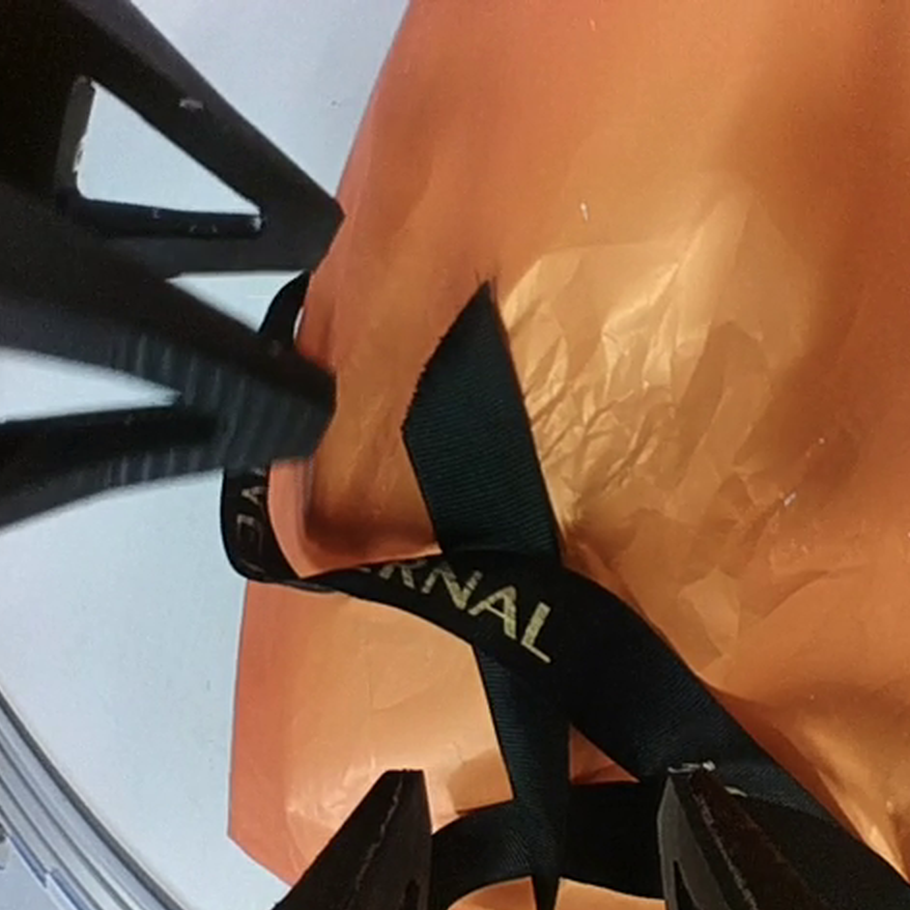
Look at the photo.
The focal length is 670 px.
in-plane offset from the tool axis to the orange paper @ (829, 261) (mm)	right 47, then up 73
camera-to-orange paper @ (829, 261) distance (mm)	104
